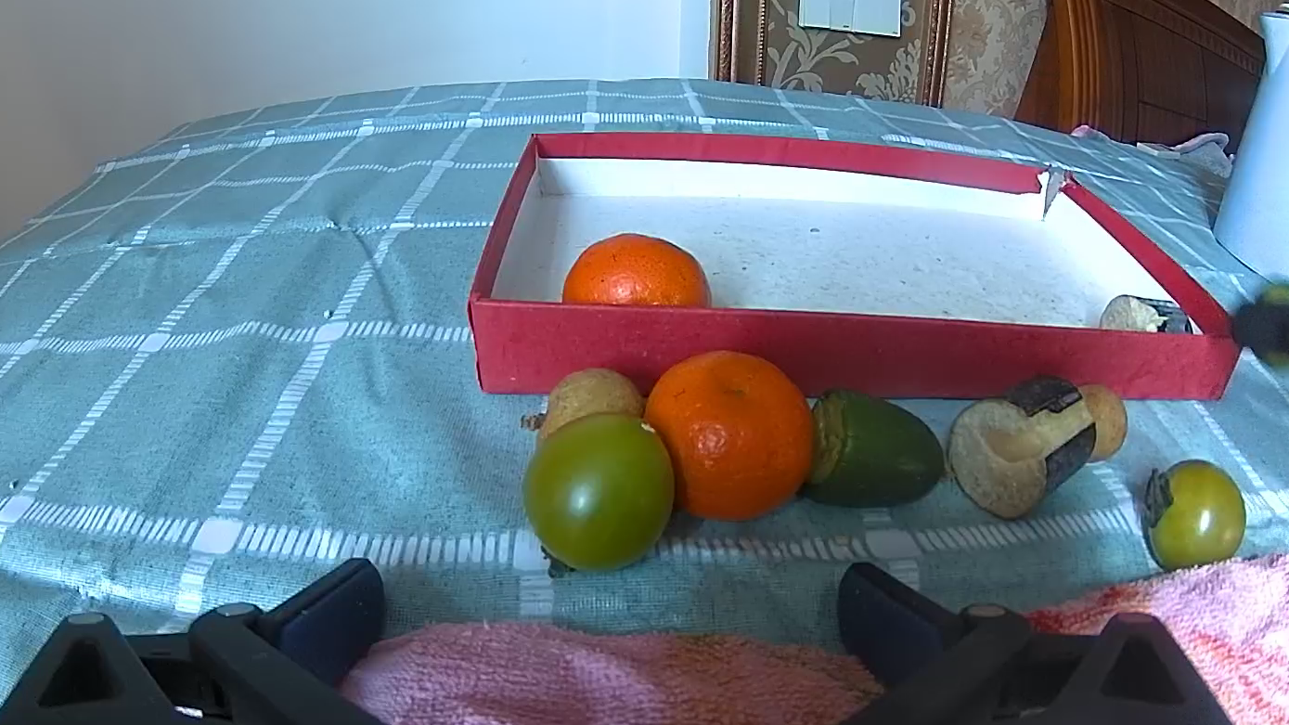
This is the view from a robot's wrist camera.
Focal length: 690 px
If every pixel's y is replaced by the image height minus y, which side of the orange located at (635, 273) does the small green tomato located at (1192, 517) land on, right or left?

right

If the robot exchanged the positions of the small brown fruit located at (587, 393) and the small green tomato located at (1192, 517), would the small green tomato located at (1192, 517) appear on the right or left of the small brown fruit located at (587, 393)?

left

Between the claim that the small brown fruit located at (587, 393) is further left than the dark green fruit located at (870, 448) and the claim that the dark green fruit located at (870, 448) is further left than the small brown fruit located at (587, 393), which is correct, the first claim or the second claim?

the first claim

